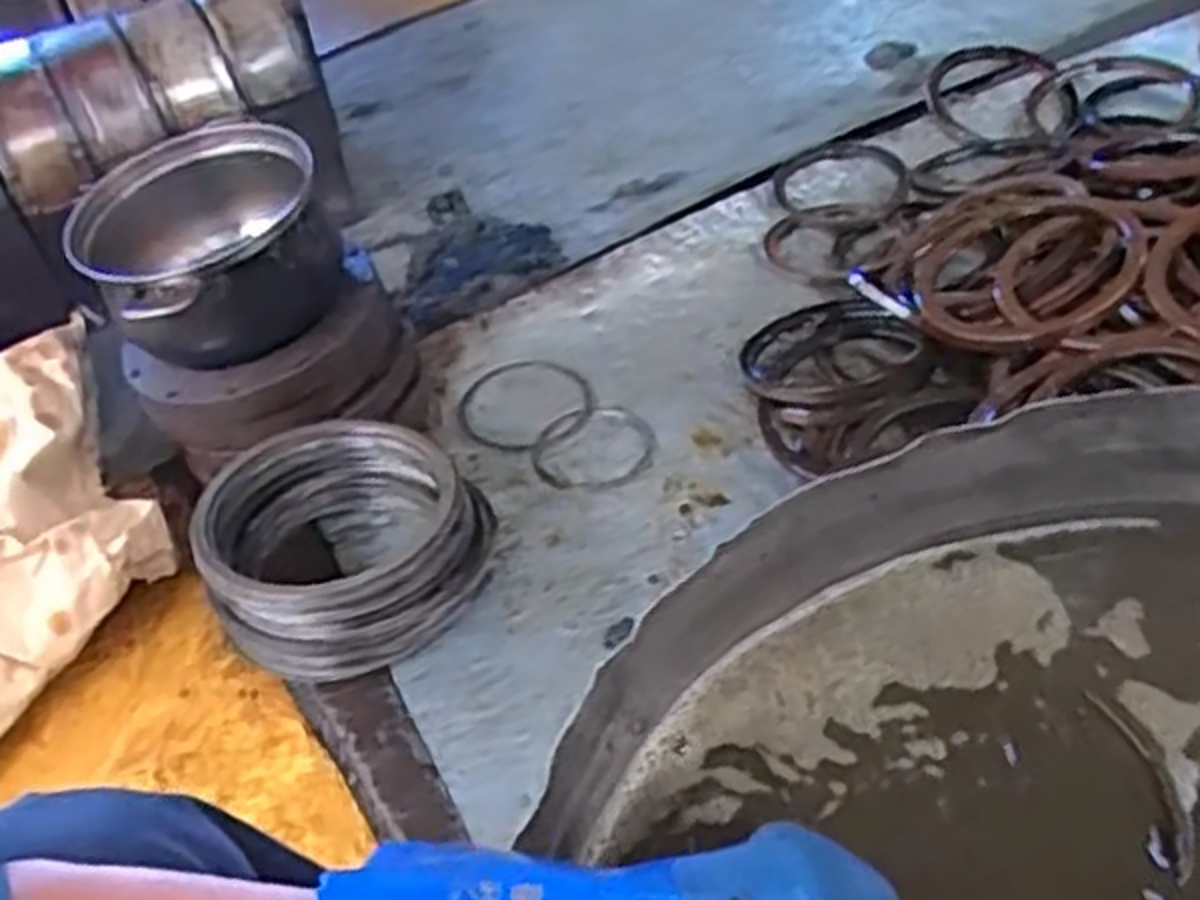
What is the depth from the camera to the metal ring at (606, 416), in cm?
109.9
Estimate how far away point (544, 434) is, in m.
1.14
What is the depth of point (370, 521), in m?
0.92
